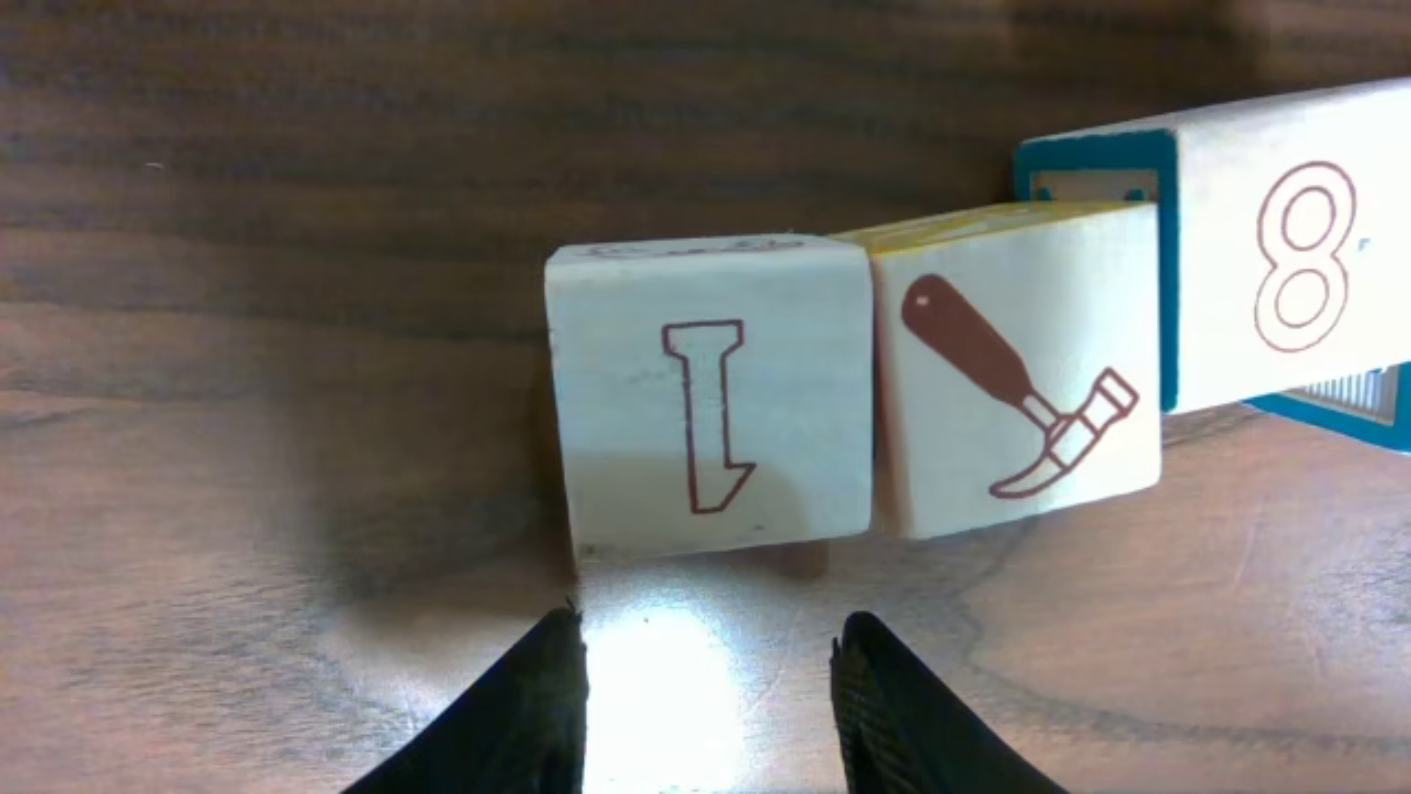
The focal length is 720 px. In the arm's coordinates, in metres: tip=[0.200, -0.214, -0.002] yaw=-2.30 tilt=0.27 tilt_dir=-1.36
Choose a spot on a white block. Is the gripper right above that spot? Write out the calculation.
White block: at (1271, 173)
Where the gripper would land: (689, 604)
Offset right in the image ≈ 0.056 m
Offset up in the image ≈ 0.061 m
Image right, in the arm's axes = (cos(yaw), sin(yaw)) = (cos(-2.30), sin(-2.30)) = (-0.666, -0.746)
Image up, in the arm's axes = (-sin(yaw), cos(yaw)) = (0.746, -0.666)
Move = offset right * image right + offset up * image up = 0.056 * (-0.666, -0.746) + 0.061 * (0.746, -0.666) = (0.008, -0.082) m
Target = tip + move = (0.200, -0.214) + (0.008, -0.082) = (0.208, -0.296) m
Length of the move = sqrt(0.008^2 + (-0.082)^2) = 0.082 m
Lined up (within 0.02 m)? 0.082 >= 0.02, so no
